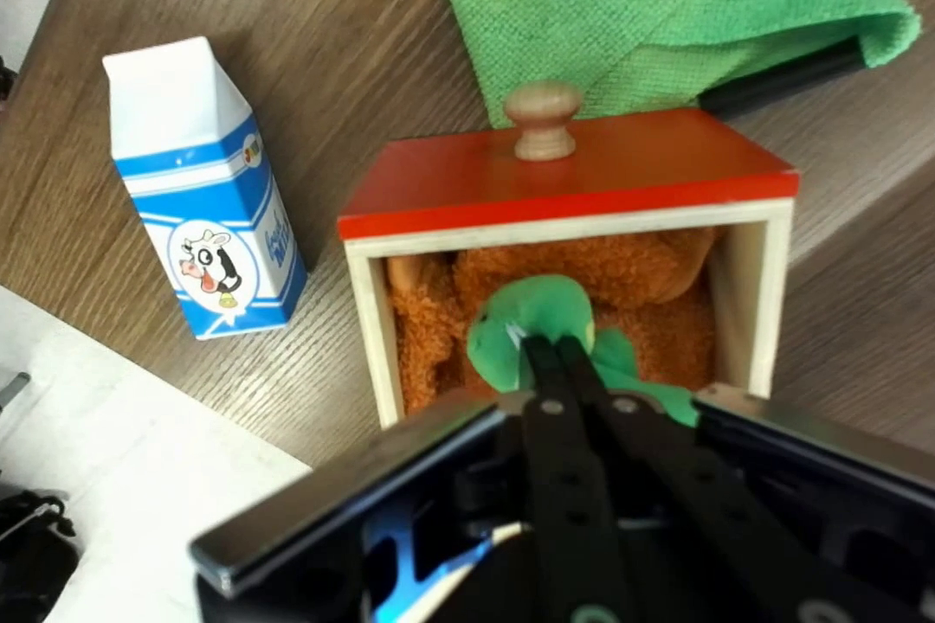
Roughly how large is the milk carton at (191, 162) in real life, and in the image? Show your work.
Real size ≈ 10.5 cm
Endpoints: (153, 48), (248, 331)
Size in the image = sqrt((248 - 153)^2 + (331 - 48)^2) = 299 px
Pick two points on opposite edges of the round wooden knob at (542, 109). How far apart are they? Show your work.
Real size ≈ 2.3 cm
Endpoints: (542, 80), (542, 160)
Size in the image = 160 - 80 = 80 px
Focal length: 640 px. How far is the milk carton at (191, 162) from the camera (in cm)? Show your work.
Distance from the camera = focal length * real size / size in the image = 640 * 10.5 / 299 = 22.5 cm
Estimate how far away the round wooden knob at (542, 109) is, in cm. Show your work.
Distance from the camera = focal length * real size / size in the image = 640 * 2.3 / 80 = 18.4 cm
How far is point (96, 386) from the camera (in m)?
1.270
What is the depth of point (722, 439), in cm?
11.9
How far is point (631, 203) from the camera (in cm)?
16.3
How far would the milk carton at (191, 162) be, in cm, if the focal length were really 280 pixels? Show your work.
Distance from the camera = focal length * real size / size in the image = 280 * 10.5 / 299 = 9.8 cm
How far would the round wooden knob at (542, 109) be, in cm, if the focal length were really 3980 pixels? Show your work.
Distance from the camera = focal length * real size / size in the image = 3980 * 2.3 / 80 = 114.4 cm
